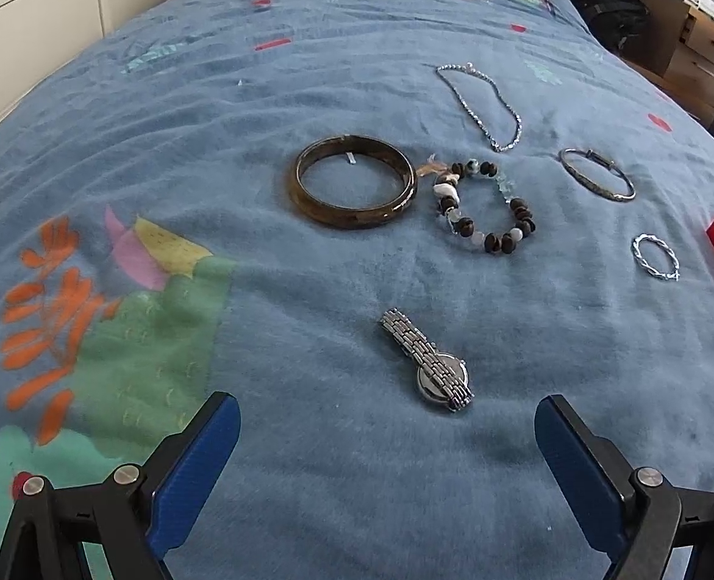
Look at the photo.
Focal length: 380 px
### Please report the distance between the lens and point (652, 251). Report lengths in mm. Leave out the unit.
194

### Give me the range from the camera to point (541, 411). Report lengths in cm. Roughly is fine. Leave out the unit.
10

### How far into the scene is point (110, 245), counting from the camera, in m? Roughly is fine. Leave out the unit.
0.18

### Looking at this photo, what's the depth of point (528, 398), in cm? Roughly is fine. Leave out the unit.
14

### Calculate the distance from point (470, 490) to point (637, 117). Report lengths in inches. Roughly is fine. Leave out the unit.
21

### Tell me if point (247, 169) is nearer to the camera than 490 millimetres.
yes

